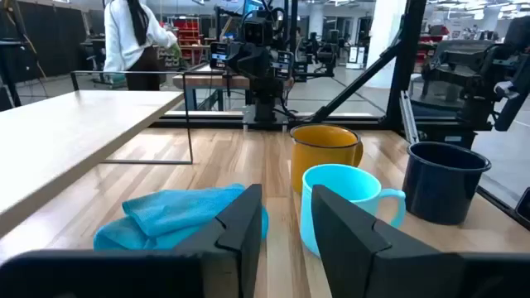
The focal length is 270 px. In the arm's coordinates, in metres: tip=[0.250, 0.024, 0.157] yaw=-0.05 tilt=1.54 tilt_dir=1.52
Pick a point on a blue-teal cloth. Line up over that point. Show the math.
Blue-teal cloth: at (166, 214)
Where the gripper would land: below the picture
Gap right in the picture ≈ -0.130 m
Gap up in the picture ≈ 0.174 m
Picture right, in the arm's axes = (cos(yaw), sin(yaw)) = (cos(-0.05), sin(-0.05)) = (0.999, -0.050)
Picture up, in the arm's axes = (-sin(yaw), cos(yaw)) = (0.050, 0.999)
Move = gap right × picture right + gap up × picture up = -0.130 × (0.999, -0.050) + 0.174 × (0.050, 0.999) = (-0.121, 0.180) m
Goal = tip + move = (0.250, 0.024) + (-0.121, 0.180) = (0.129, 0.204) m
Length of the move = √((-0.121)² + 0.180²) = 0.217 m
Lined up before moving (within 0.02 m)? 0.217 ≥ 0.02, so no
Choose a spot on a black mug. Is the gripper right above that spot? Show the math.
Black mug: at (445, 168)
Where the gripper would land: below the picture
Gap right in the picture ≈ 0.222 m
Gap up in the picture ≈ 0.220 m
Picture right, in the arm's axes = (cos(yaw), sin(yaw)) = (cos(-0.05), sin(-0.05)) = (0.999, -0.050)
Picture up, in the arm's axes = (-sin(yaw), cos(yaw)) = (0.050, 0.999)
Move = gap right × picture right + gap up × picture up = 0.222 × (0.999, -0.050) + 0.220 × (0.050, 0.999) = (0.233, 0.209) m
Goal = tip + move = (0.250, 0.024) + (0.233, 0.209) = (0.483, 0.233) m
Length of the move = √(0.233² + 0.209²) = 0.313 m
Lined up (within 0.02 m)? 0.313 ≥ 0.02, so no
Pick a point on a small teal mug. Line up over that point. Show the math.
Small teal mug: at (350, 181)
Where the gripper would land: below the picture
Gap right in the picture ≈ 0.094 m
Gap up in the picture ≈ 0.205 m
Picture right, in the arm's axes = (cos(yaw), sin(yaw)) = (cos(-0.05), sin(-0.05)) = (0.999, -0.050)
Picture up, in the arm's axes = (-sin(yaw), cos(yaw)) = (0.050, 0.999)
Move = gap right × picture right + gap up × picture up = 0.094 × (0.999, -0.050) + 0.205 × (0.050, 0.999) = (0.104, 0.200) m
Goal = tip + move = (0.250, 0.024) + (0.104, 0.200) = (0.354, 0.224) m
Length of the move = √(0.104² + 0.200²) = 0.225 m
Lined up before moving (within 0.02 m)? 0.225 ≥ 0.02, so no
